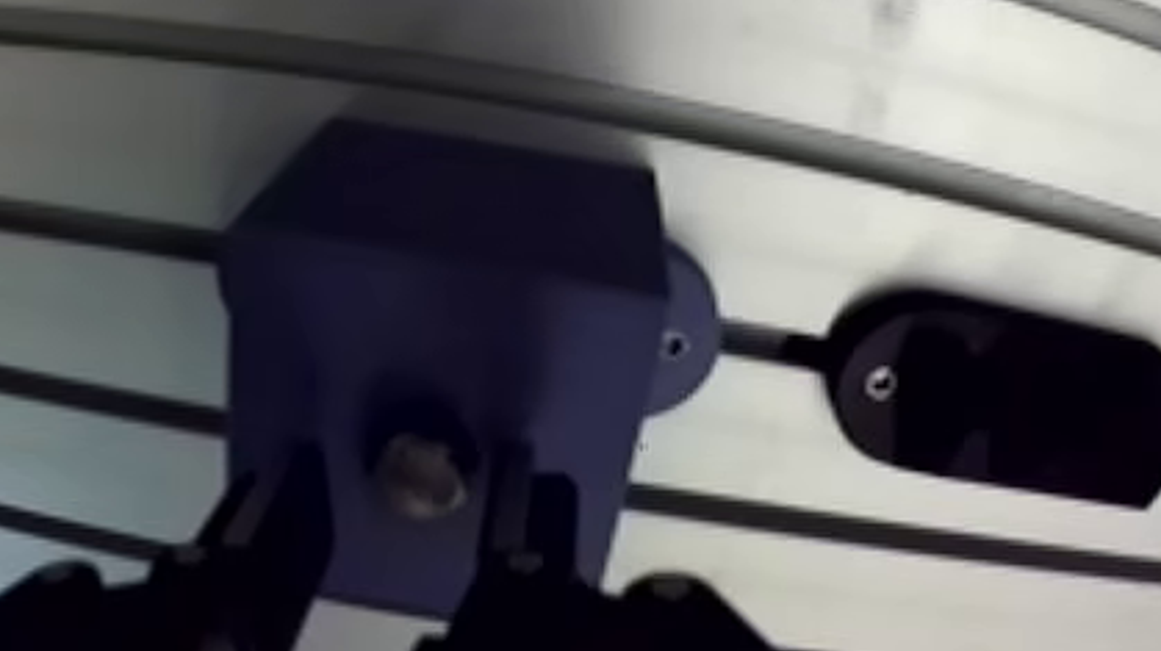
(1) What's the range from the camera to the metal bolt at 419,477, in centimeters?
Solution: In this image, the depth of the metal bolt at 419,477 is roughly 18.3 centimeters.
